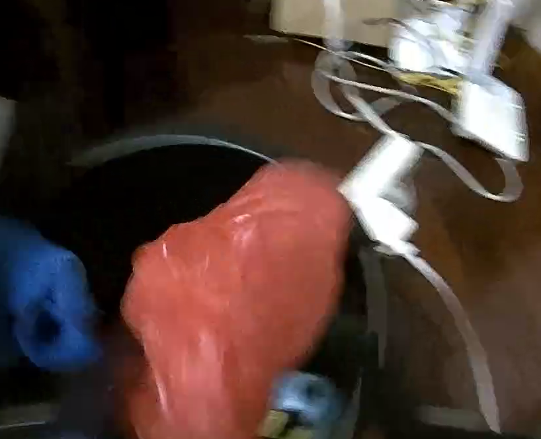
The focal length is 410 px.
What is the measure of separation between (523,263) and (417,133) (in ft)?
0.762

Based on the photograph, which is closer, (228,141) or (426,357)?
(228,141)

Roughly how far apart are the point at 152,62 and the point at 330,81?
12.11 inches

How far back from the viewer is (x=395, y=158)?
0.444m

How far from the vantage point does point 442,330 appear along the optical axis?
1.367 feet

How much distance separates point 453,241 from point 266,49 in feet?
1.426

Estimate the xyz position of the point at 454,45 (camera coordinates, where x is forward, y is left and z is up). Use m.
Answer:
(0.602, -0.320, 0.297)

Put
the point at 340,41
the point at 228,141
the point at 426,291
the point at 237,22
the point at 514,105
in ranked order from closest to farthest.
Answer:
the point at 228,141 → the point at 426,291 → the point at 514,105 → the point at 340,41 → the point at 237,22

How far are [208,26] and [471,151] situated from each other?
508 millimetres

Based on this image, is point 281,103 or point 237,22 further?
point 237,22

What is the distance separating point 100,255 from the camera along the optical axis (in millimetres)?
297

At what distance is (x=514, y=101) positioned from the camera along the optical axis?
544 mm

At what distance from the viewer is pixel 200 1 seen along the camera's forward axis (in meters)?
0.745

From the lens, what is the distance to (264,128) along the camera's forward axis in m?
0.565

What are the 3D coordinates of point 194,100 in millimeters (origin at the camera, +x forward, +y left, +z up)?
(600, 115, 183)

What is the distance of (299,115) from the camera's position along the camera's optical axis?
1.891 feet

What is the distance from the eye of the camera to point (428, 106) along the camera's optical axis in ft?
1.865

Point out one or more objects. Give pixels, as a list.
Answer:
- orange plastic bag [237,311]
